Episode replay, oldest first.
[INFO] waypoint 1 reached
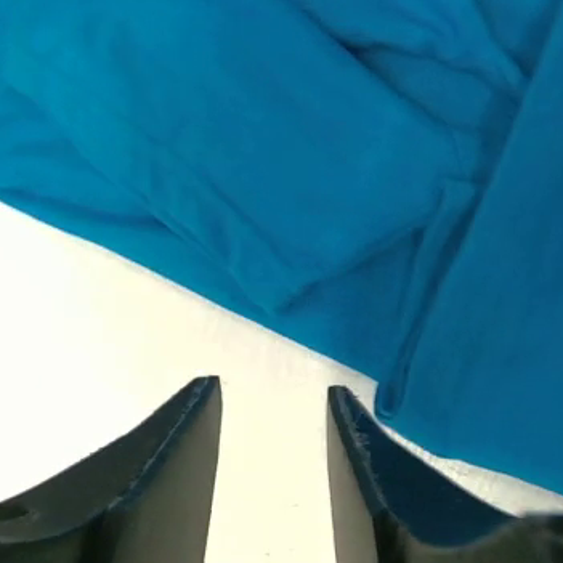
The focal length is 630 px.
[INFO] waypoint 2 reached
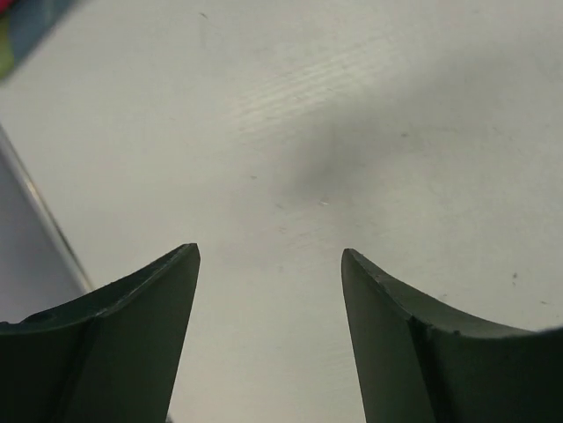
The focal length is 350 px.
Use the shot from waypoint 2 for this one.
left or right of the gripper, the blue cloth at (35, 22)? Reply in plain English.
With respect to the fingers, the blue cloth at (35, 22) is located on the left.

